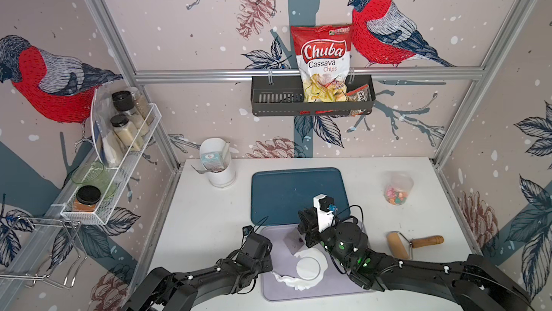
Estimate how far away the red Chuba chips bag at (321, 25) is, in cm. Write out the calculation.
Endpoints: (291, 26), (351, 24)
Actual size: about 17.3 cm
Size in the image = sqrt((351 - 291)^2 + (26 - 24)^2) = 60 px
Focal length: about 280 px
Depth = focal length * actual size / size in the image = 280 * 17.3 / 60 = 80.7 cm
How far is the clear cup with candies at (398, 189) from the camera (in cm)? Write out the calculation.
Endpoints: (398, 173), (398, 205)
Actual size: about 12.9 cm
Size in the image = 205 - 173 = 32 px
Depth = focal length * actual size / size in the image = 280 * 12.9 / 32 = 112.9 cm
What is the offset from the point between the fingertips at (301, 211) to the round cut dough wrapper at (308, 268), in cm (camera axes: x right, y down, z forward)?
2.7, 19.9, 11.2
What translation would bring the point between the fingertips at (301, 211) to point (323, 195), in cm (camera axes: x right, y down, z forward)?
5.5, -5.0, -10.0
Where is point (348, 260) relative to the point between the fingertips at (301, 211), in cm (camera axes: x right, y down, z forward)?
10.8, 10.2, -14.7
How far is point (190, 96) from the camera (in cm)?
103.7
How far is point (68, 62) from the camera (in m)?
0.710
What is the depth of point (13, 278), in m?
0.527
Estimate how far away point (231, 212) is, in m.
1.064
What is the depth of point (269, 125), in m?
1.149
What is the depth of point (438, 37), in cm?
89.0
